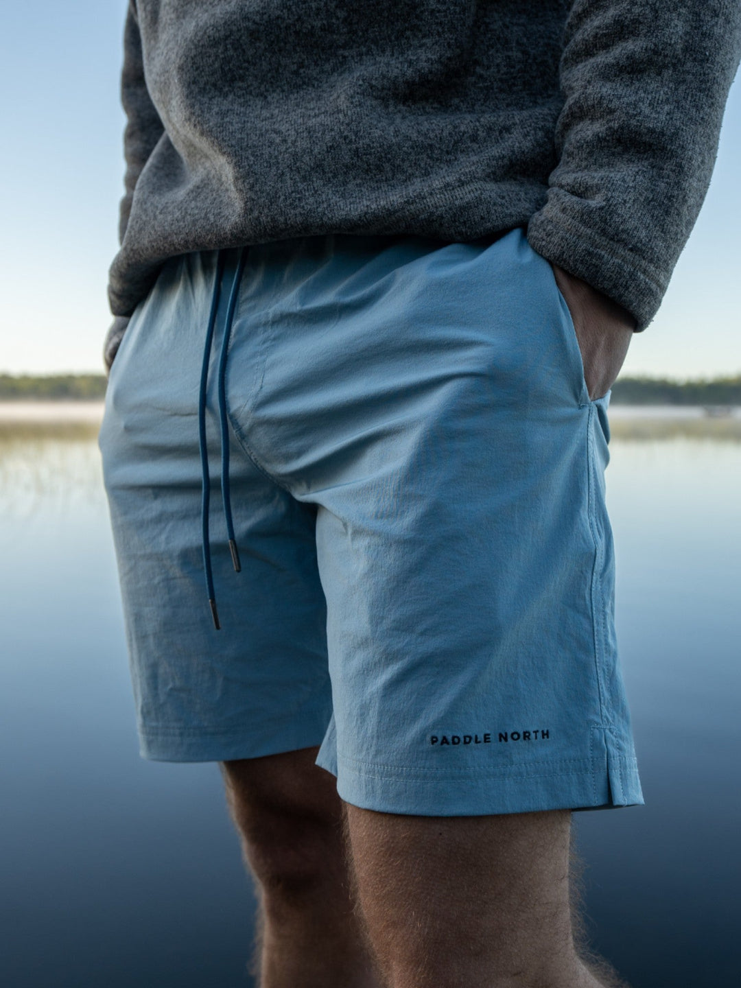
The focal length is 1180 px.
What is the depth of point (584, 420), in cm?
86.2
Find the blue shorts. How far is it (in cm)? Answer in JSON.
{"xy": [372, 525], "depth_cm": 84.5}
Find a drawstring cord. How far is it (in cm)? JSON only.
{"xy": [222, 427], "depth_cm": 96.0}
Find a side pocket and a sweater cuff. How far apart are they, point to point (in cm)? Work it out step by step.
Side pocket: at (572, 344), depth ≈ 83.4 cm
Sweater cuff: at (599, 263), depth ≈ 83.1 cm
Gap in the image plane ≈ 5.9 cm
Depth gap = 83.4 − 83.1 = 0.3 cm
Straight-line distance = √(gap in the image plane² + depth gap²) = √(5.9² + 0.3²) = 5.9 cm
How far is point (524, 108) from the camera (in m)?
0.92
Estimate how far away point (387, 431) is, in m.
0.85
